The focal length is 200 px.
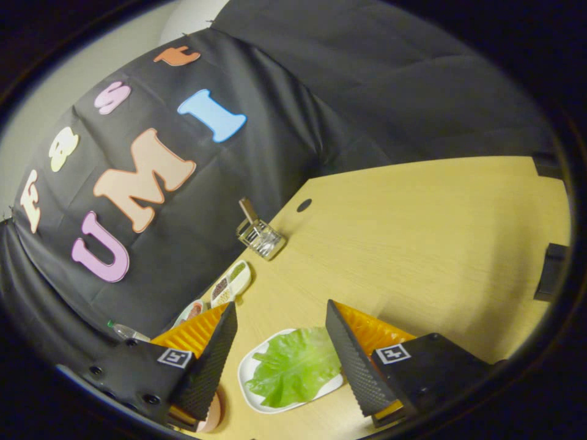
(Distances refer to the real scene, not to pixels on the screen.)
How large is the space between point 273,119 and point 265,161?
213 millimetres

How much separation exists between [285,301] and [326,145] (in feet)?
2.517

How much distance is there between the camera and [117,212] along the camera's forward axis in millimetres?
564

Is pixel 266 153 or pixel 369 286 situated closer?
pixel 369 286

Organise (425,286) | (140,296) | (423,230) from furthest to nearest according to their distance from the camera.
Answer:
(140,296), (423,230), (425,286)

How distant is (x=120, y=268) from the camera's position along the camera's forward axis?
58.1 cm

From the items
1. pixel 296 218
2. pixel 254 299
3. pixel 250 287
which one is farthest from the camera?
pixel 296 218

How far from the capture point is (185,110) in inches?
25.05

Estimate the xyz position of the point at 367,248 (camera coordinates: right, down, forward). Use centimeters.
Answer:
(10.6, 4.6, 27.0)

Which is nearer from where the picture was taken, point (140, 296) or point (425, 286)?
point (425, 286)

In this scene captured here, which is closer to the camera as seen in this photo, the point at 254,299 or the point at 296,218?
the point at 254,299

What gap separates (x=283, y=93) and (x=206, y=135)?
1.307 feet

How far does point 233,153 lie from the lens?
0.738 meters

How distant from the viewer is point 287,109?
744 millimetres

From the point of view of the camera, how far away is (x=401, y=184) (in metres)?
0.321

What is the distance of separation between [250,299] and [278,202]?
490mm

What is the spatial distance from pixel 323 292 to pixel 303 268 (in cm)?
8.8

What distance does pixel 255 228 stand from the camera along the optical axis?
1.580 ft

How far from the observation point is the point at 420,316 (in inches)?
5.45

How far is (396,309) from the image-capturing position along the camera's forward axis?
165 millimetres

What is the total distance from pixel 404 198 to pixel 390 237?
9.0cm

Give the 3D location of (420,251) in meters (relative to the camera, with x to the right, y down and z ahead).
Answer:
(0.148, 0.040, 0.197)

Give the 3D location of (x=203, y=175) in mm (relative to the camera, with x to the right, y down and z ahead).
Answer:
(-344, -204, 706)
